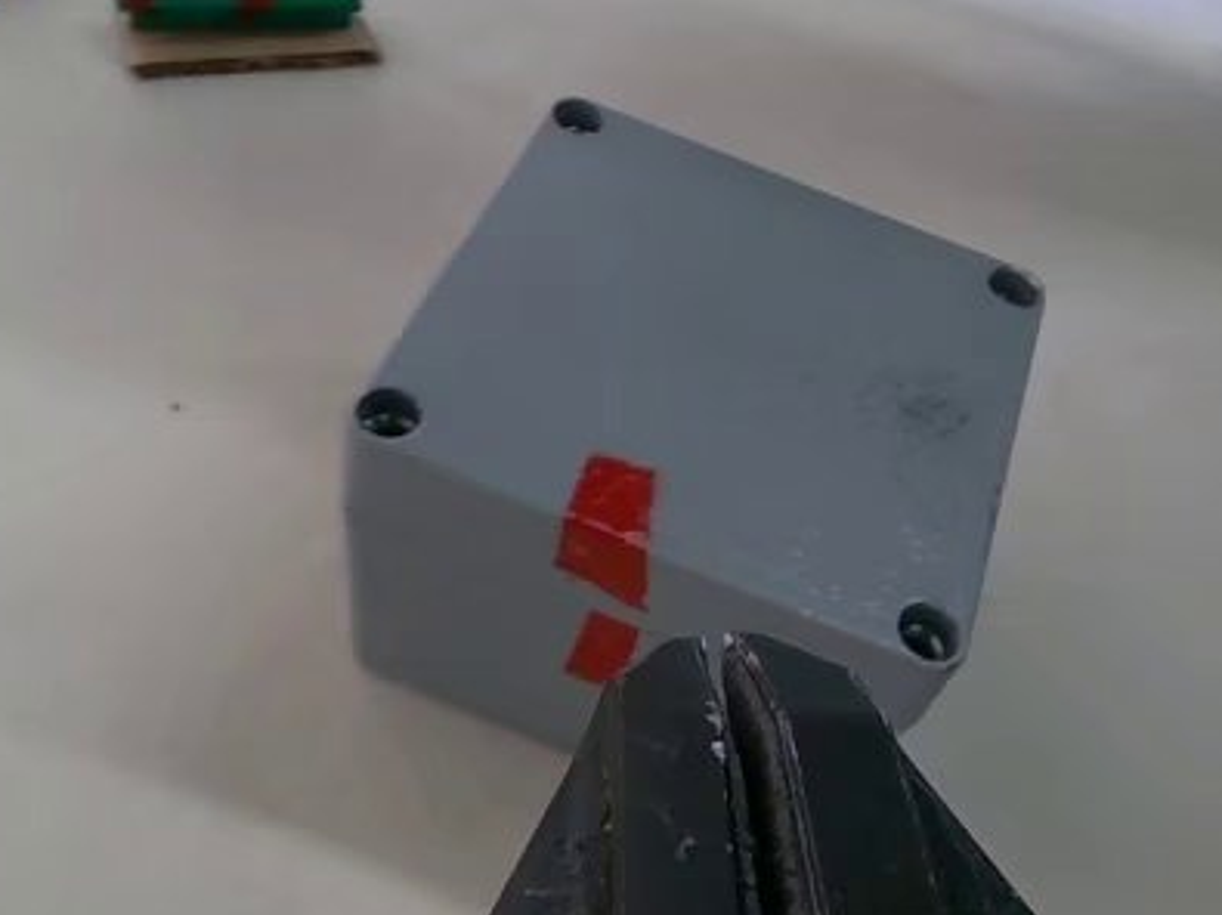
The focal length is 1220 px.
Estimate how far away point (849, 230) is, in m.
0.172
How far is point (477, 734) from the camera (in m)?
0.181
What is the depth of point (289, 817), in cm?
17.0
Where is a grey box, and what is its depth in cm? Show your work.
Position in the image: (657, 304)
Opposite edges: (393, 352), (978, 580)
Size in pixels = √((978 - 393)² + (580 - 352)²) = 628 px
Actual size ≈ 7.4 cm
Depth = focal length × actual size / size in pixels = 1220 × 7.4 / 628 = 14.4 cm
